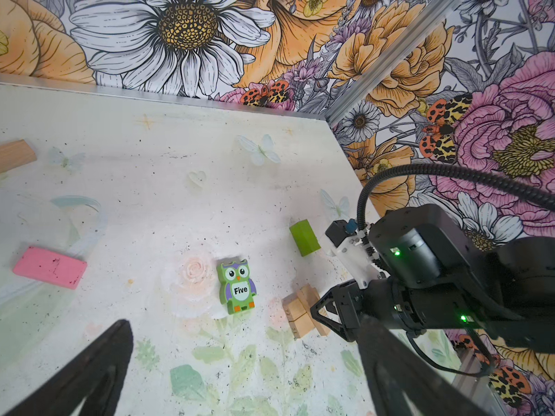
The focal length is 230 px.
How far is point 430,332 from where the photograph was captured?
616 mm

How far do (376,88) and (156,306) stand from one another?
0.800m

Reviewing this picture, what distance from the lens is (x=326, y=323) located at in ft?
1.222

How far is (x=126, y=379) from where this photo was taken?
9.78 inches

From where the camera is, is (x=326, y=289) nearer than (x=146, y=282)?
No

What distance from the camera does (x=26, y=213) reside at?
24.8cm

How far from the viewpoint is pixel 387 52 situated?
68.9 cm

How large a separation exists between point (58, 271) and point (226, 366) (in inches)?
9.22

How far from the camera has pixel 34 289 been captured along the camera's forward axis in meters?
0.228

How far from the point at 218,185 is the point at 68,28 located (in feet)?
1.038

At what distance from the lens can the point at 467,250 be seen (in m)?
0.250

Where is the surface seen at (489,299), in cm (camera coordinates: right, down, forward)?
(17.9, 7.2, 22.9)

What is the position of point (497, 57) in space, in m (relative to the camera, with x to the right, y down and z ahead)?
(0.477, -0.310, 0.573)

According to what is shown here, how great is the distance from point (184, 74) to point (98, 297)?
41.1 centimetres

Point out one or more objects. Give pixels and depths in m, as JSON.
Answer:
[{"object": "pink bar", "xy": [49, 267], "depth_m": 0.232}]

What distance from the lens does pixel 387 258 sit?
264 mm

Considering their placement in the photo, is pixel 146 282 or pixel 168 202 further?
pixel 168 202

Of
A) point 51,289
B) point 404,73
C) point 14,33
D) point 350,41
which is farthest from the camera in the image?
point 404,73
